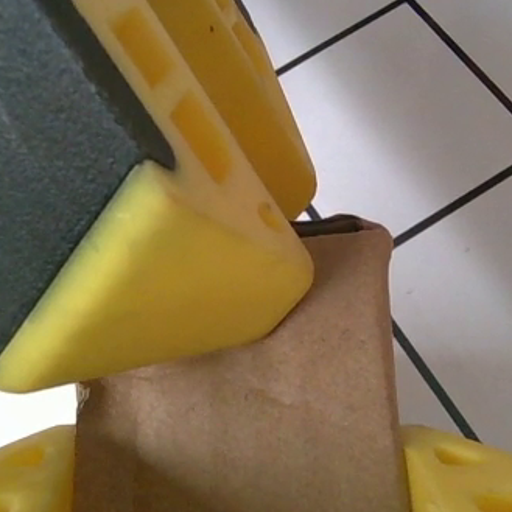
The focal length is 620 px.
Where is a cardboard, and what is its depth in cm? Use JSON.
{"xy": [240, 472], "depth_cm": 8.3}
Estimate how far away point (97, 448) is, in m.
0.087
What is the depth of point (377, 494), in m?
0.080
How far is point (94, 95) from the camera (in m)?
0.051
